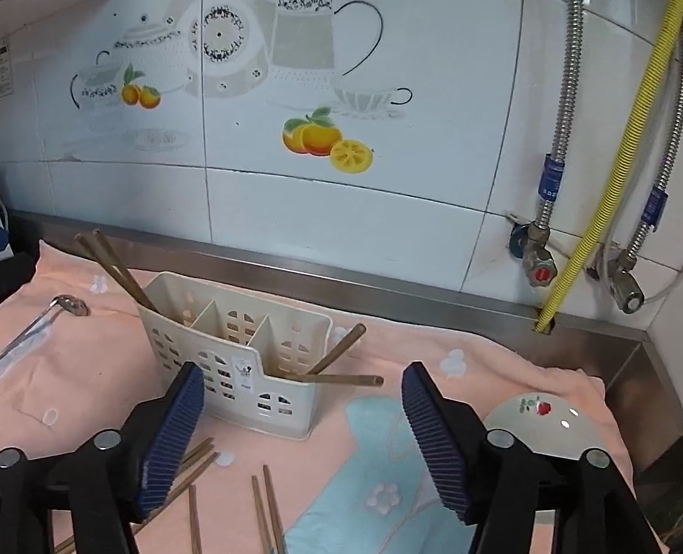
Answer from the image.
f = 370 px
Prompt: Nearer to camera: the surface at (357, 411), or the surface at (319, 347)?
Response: The surface at (319, 347)

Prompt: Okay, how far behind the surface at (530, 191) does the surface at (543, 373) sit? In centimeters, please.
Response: Roughly 6.3 centimetres

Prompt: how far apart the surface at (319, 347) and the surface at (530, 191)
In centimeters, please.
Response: Roughly 27.6 centimetres

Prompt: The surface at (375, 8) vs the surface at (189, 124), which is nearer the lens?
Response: The surface at (375, 8)

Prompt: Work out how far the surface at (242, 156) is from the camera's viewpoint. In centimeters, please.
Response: Roughly 39.4 centimetres

